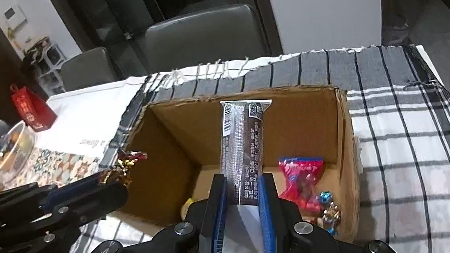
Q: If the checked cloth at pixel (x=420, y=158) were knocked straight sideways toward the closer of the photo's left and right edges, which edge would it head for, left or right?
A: right
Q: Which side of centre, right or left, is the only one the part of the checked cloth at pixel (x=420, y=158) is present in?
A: right
